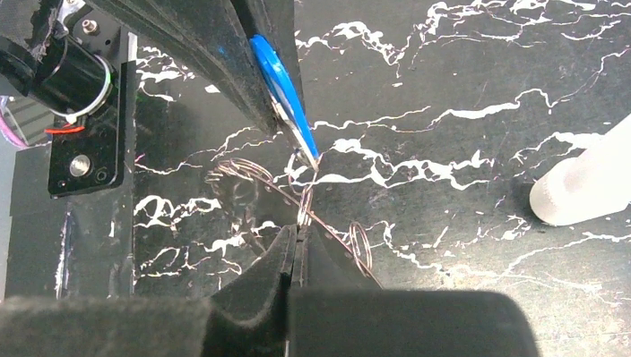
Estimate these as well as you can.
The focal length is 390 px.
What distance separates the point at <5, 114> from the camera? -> I'd say 38.7 cm.
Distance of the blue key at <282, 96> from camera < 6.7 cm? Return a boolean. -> False
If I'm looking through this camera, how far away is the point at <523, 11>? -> 30.5 cm from the camera.
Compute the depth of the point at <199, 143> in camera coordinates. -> The camera is 33.0 cm from the point at <199, 143>.
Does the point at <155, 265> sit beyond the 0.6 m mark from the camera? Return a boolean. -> False
